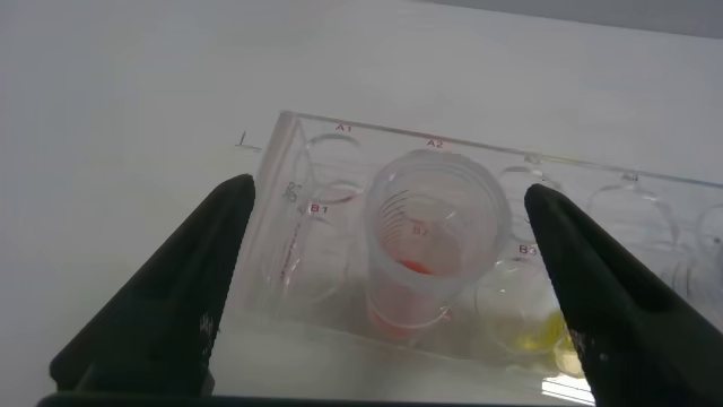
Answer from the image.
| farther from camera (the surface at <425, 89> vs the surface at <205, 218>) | the surface at <425, 89> |
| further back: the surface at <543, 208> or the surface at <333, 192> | the surface at <333, 192> |
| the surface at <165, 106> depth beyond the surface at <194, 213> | 156 millimeters |
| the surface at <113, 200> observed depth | 222 millimeters |
